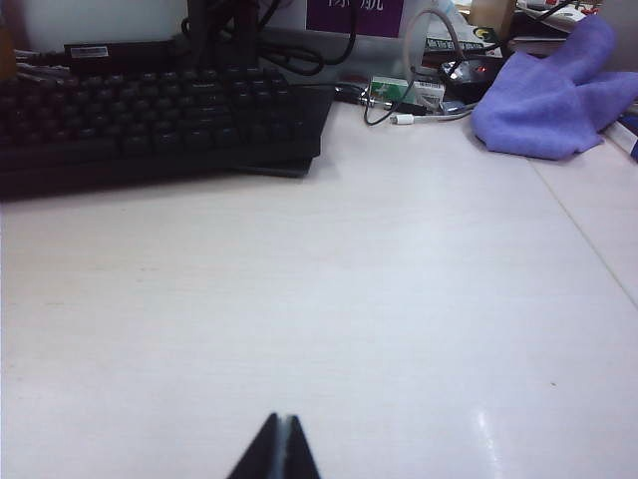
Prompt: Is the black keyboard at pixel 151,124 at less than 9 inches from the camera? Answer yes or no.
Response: No

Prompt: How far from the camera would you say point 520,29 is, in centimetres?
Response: It's roughly 60.5 centimetres from the lens.

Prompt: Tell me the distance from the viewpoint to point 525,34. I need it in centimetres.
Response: It's roughly 60.7 centimetres from the lens.

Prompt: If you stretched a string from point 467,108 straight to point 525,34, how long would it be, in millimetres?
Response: They're about 149 millimetres apart.

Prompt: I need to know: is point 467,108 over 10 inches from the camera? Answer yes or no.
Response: Yes

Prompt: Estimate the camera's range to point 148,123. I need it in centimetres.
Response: It's 38.4 centimetres away.

